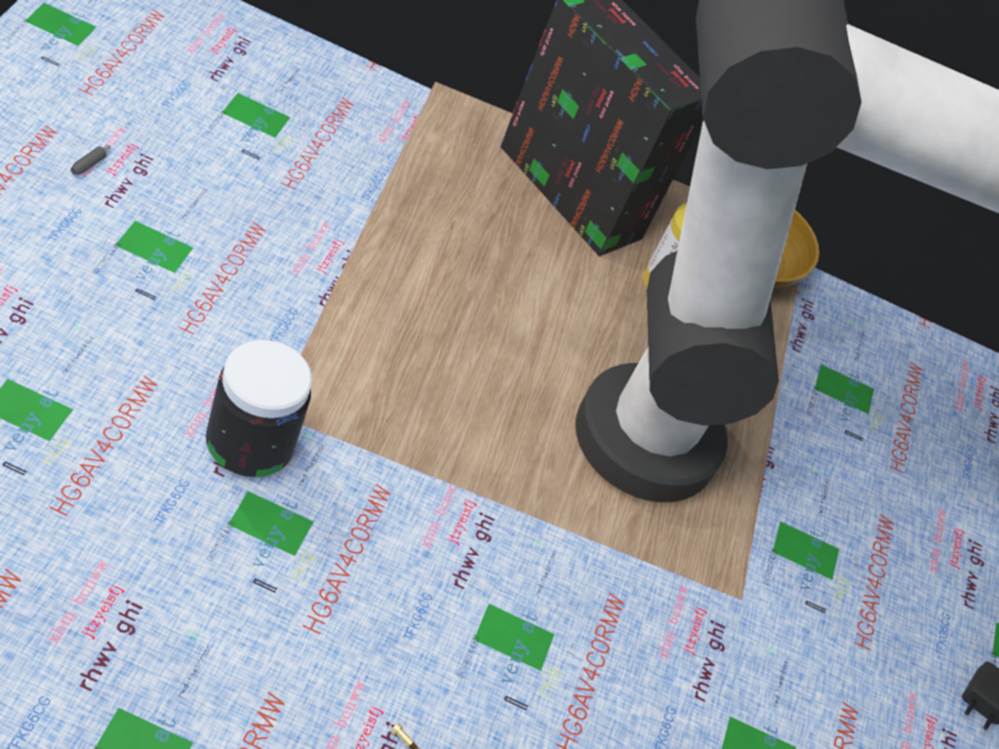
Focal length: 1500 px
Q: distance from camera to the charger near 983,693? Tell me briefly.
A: It's 1.28 m away.
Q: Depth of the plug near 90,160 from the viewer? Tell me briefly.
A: It's roughly 1.38 m from the lens.
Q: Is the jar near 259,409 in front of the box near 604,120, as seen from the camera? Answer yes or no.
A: Yes.
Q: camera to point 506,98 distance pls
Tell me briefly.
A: The depth is 2.61 m.
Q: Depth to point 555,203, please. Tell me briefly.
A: I'd estimate 1.54 m.
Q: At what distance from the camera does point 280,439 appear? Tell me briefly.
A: Maybe 1.19 m.
